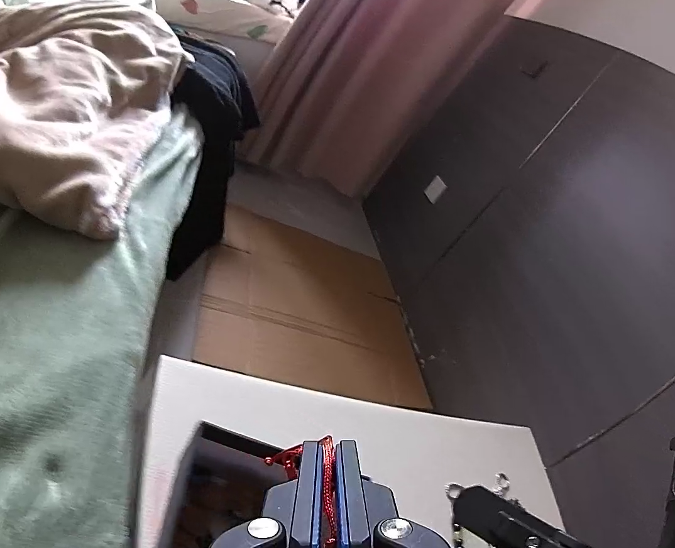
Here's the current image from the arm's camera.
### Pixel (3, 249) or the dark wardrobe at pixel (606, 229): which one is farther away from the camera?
the dark wardrobe at pixel (606, 229)

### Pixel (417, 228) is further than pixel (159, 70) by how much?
0.917 m

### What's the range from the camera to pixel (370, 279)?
1.408 m

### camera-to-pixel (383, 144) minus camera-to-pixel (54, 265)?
1.344 m

